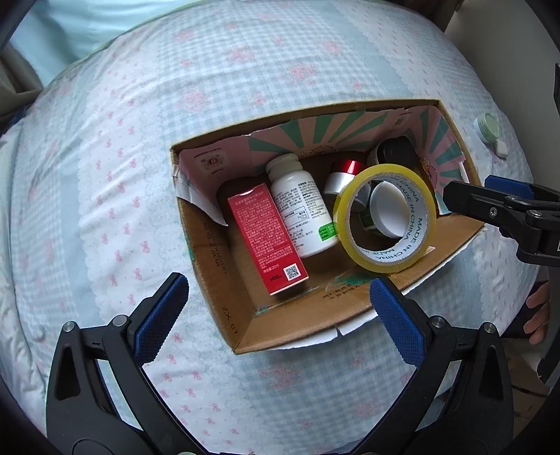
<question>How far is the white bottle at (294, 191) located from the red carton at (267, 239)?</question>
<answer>The estimated distance from the red carton at (267, 239) to the white bottle at (294, 191) is 5.3 cm.</answer>
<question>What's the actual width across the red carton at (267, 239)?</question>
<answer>Measured across, the red carton at (267, 239) comes to 4.0 cm.</answer>
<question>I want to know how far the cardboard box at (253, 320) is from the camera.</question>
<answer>The distance from the camera to the cardboard box at (253, 320) comes out to 19.0 cm.</answer>
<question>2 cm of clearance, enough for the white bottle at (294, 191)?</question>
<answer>no</answer>
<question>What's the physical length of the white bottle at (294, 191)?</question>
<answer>Judging from the image, the white bottle at (294, 191) is about 10.6 cm long.</answer>
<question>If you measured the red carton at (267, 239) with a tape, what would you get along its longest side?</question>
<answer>The span of the red carton at (267, 239) along its longest direction is 10.2 cm.</answer>
